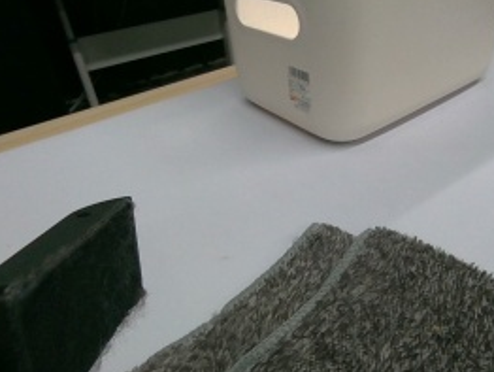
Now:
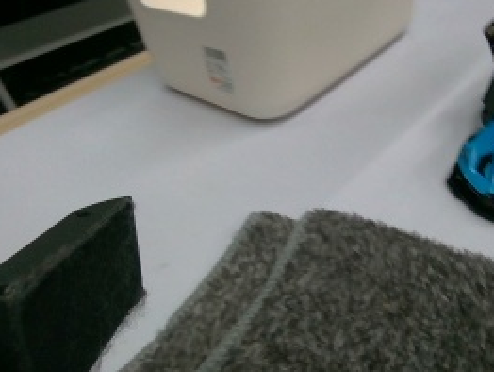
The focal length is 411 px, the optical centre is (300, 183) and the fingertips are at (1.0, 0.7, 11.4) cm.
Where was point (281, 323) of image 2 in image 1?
[332, 325]
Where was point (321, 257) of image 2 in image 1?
[377, 272]
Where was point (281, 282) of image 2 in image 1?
[336, 288]
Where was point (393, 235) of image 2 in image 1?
[450, 262]
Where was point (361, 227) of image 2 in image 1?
[419, 250]
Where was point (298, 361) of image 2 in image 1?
[344, 363]
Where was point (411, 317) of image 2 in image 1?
[459, 344]
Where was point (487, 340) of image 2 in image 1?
out of view
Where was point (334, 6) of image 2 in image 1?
[418, 44]
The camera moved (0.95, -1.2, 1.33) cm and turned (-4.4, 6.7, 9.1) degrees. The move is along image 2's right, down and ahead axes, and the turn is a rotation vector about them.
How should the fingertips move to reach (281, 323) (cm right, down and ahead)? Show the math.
In image 1: (332, 325)
Lens distortion: small
Corrected for the turn = (332, 325) rotated by (4.4, -6.7, -9.1) degrees = (303, 287)
Shift in y = 287 - 323 = -36 px
Pixels from centre = 287 - 183 = 104 px
Depth = (focal length * move down - pixels from centre * move ahead) / shift = (411 * (-1.2) - 104 * 1.33) / (-36) = (-493.2 - 138.32) / (-36) = -631.52 / (-36) = 17.5 cm
Right of the camera = (x - centre x) * depth / focal length = (281 - 300) * 17.5 / 411 = -0.8 cm
Down from the camera = (y - centre y) * depth / focal length = (323 - 183) * 17.5 / 411 = 6.0 cm
Offset = (right, down, depth) - fingertips = (-0.8, 6.0, 17.5) - (1.0, 0.7, 11.4) = (-1.8, 5.3, 6.1) cm
If I closed now, would that point be between the fingertips? no
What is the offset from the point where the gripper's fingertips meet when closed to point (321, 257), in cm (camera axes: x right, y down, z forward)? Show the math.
In image 1: (377, 272)
Lens distortion: small
Corrected for the turn = (377, 272) rotated by (4.4, -6.7, -9.1) degrees = (338, 229)
Shift in y = 229 - 257 = -28 px
Pixels from centre = 229 - 183 = 46 px
Depth = (focal length * move down - pixels from centre * move ahead) / shift = (411 * (-1.2) - 46 * 1.33) / (-28) = (-493.2 - 61.18) / (-28) = -554.38 / (-28) = 19.8 cm
Right of the camera = (x - centre x) * depth / focal length = (321 - 300) * 19.8 / 411 = 1.0 cm
Down from the camera = (y - centre y) * depth / focal length = (257 - 183) * 19.8 / 411 = 3.6 cm
Offset = (right, down, depth) - fingertips = (1.0, 3.6, 19.8) - (1.0, 0.7, 11.4) = (0.0, 2.9, 8.4) cm
If I closed now, would that point be between the fingertips? no
